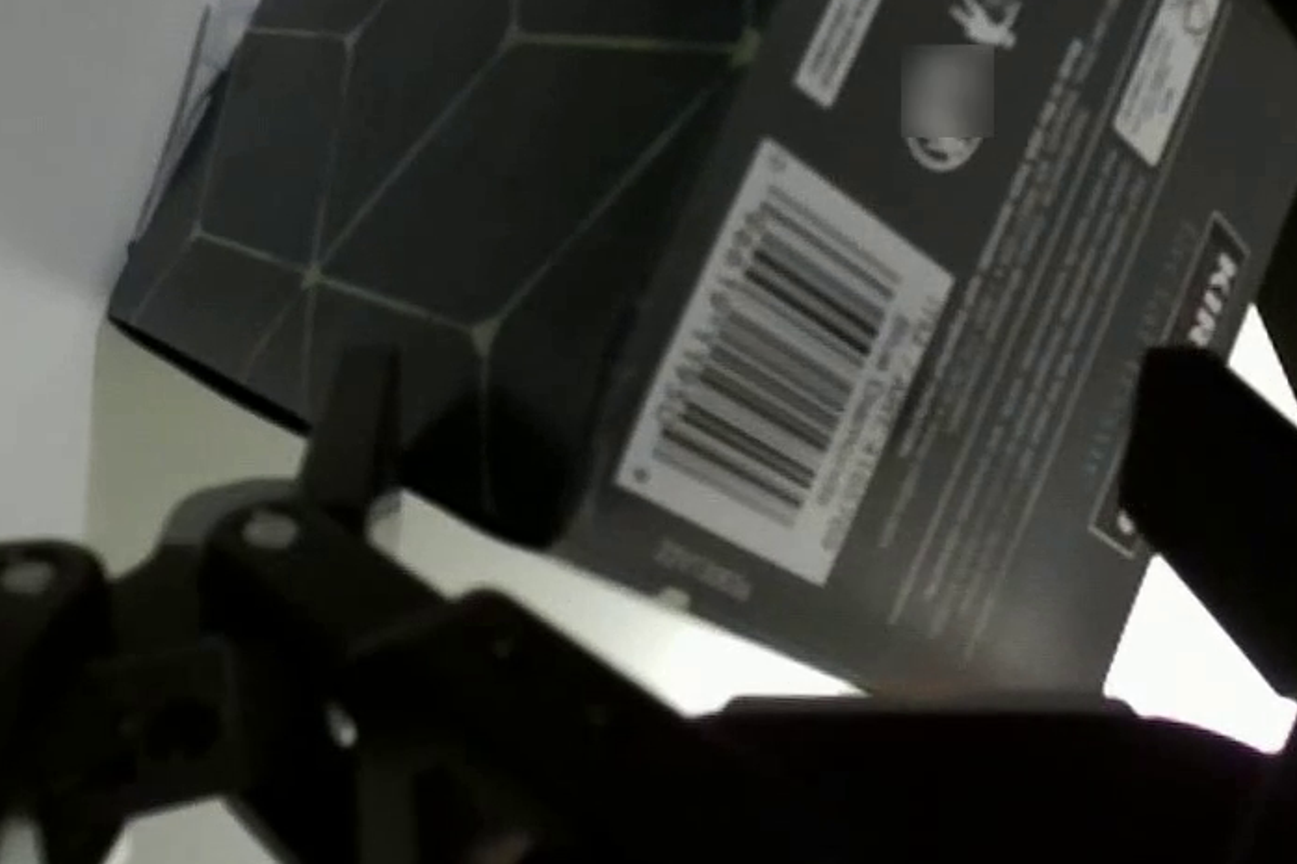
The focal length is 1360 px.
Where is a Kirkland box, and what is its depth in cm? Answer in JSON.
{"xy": [768, 99], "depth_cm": 14.9}
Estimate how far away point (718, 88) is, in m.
0.149
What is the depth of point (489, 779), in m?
0.083
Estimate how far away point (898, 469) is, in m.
0.172
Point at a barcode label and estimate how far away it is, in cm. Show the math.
Location: (811, 318)
Endpoints: (716, 532), (862, 207)
Apparent size = √((862 − 716)² + (532 − 207)²) = 356 px
Actual size ≈ 4.2 cm
Distance from the camera = focal length × actual size / apparent size = 1360 × 4.2 / 356 = 16.0 cm
